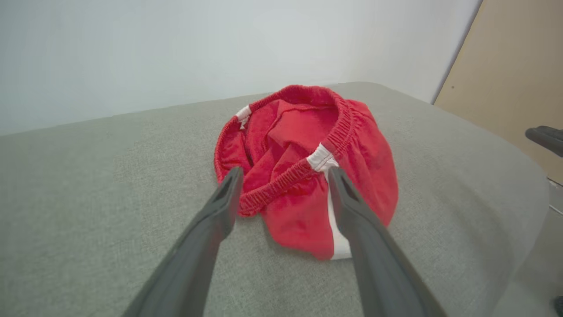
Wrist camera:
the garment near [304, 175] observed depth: 17.3 cm.
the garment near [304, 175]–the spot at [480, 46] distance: 131.4 cm.
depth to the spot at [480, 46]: 94.2 cm.
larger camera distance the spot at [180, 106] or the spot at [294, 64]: The spot at [294, 64].
